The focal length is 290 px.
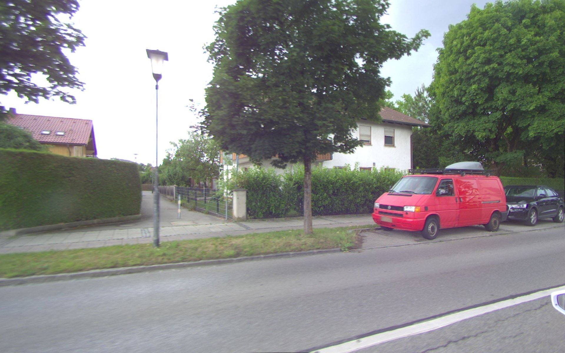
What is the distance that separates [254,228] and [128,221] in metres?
4.60

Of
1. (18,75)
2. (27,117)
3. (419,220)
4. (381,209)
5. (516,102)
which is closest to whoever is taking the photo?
(18,75)

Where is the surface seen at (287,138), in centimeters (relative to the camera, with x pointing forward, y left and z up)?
(676, -6, 89)

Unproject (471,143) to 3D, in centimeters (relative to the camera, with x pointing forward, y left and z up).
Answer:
(2438, -1572, 279)

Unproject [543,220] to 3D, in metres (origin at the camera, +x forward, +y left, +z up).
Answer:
(12.14, -10.86, -1.70)

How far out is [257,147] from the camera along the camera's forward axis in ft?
21.8

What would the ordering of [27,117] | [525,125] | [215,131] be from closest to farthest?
1. [215,131]
2. [525,125]
3. [27,117]

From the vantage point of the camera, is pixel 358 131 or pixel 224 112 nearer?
pixel 224 112

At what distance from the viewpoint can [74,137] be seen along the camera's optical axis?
25881 mm

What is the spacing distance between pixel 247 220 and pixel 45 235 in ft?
18.5

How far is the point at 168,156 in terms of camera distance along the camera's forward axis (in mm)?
29252

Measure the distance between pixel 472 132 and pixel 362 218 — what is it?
45.3ft

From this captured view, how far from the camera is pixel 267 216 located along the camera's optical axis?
1136 centimetres

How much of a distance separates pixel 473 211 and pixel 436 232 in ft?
5.01

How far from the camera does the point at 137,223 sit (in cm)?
941

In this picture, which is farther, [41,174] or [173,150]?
[173,150]

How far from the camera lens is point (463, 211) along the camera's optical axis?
9.15 m

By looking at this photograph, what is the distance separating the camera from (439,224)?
28.7 feet

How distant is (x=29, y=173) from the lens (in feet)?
26.1

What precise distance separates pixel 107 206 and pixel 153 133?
5.66 metres

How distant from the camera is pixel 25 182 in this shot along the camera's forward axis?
7.89m

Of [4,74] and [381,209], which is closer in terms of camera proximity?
[4,74]

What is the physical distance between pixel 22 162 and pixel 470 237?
41.2ft
